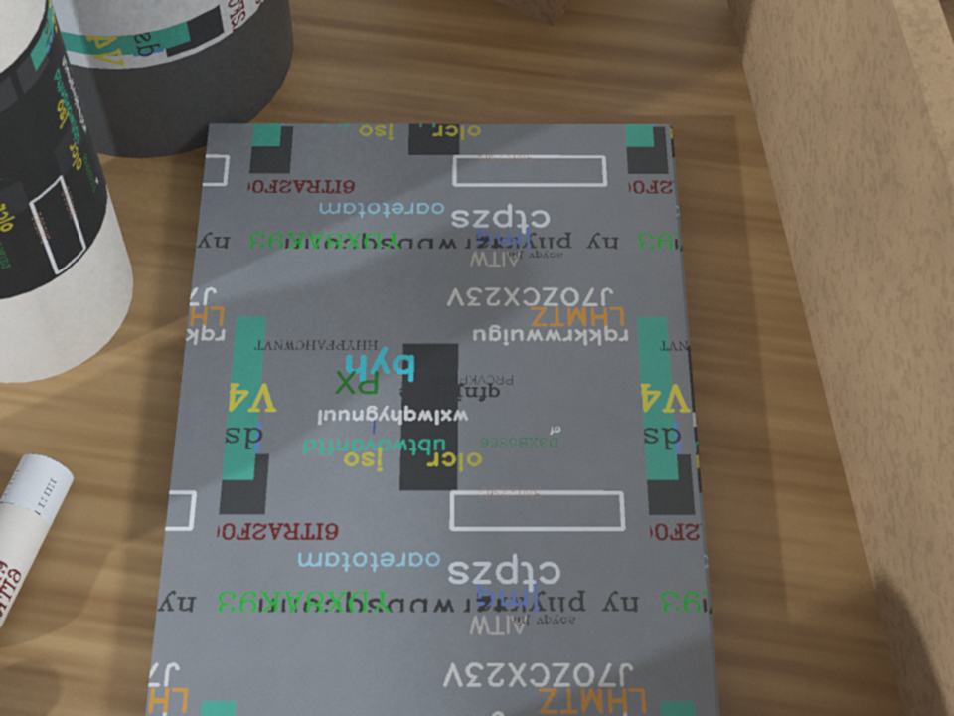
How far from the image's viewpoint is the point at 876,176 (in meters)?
0.39

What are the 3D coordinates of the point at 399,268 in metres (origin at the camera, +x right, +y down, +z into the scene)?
(-0.022, -0.025, 0.465)

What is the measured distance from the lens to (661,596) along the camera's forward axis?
41.3cm

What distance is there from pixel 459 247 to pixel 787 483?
0.368 feet

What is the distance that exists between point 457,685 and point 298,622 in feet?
0.14

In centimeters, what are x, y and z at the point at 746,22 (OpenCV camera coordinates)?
(8.3, -10.3, 51.0)

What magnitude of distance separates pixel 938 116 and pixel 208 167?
0.22 m

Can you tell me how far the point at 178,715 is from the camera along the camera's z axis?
397 mm

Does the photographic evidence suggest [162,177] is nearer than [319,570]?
No

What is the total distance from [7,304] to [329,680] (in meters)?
0.13

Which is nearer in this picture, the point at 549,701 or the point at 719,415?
the point at 549,701

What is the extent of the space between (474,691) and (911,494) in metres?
0.11

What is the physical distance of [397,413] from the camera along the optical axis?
441 millimetres

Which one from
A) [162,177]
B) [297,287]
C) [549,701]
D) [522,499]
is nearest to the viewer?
[549,701]

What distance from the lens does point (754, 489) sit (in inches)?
17.35

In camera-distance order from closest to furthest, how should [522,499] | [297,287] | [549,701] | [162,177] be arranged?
[549,701] → [522,499] → [297,287] → [162,177]

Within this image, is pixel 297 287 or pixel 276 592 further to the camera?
pixel 297 287

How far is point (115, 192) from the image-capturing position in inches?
19.37

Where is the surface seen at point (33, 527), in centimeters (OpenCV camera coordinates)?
(-11.3, 4.3, 42.1)

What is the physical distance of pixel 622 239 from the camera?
0.47m

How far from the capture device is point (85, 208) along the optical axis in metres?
0.42

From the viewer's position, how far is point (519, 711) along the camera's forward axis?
1.304 feet

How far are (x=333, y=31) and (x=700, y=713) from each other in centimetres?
24.8
